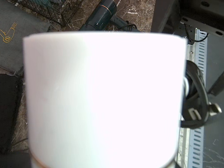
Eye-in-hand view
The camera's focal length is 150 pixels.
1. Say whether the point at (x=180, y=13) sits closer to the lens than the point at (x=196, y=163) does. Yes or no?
no
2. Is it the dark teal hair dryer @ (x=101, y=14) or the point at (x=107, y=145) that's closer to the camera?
point at (x=107, y=145)
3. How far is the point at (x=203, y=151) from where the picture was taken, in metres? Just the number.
0.451
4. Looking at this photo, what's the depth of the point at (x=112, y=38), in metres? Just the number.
0.049
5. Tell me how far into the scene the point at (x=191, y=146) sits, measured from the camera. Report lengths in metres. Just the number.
0.450
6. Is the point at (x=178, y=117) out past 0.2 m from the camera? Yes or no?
no
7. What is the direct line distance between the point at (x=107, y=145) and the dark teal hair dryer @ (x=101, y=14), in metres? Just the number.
0.464
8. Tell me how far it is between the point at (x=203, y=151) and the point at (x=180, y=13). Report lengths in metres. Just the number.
0.407
